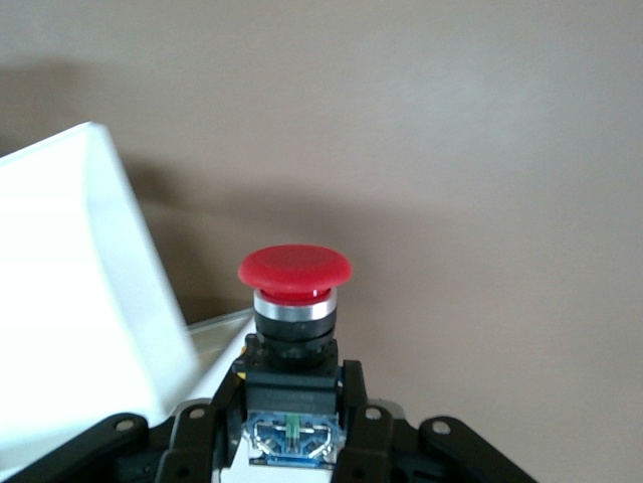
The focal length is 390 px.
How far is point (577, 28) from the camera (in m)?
0.34
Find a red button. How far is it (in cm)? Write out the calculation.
Position in the image: (291, 274)
Edges: (238, 274), (350, 274)
Span in pixels = 350 - 238 = 112 px
Real span ~ 3.9 cm
Depth = focal length * real span / span in pixels = 390 * 3.9 / 112 = 13.6 cm
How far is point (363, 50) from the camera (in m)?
0.36
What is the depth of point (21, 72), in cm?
41.8
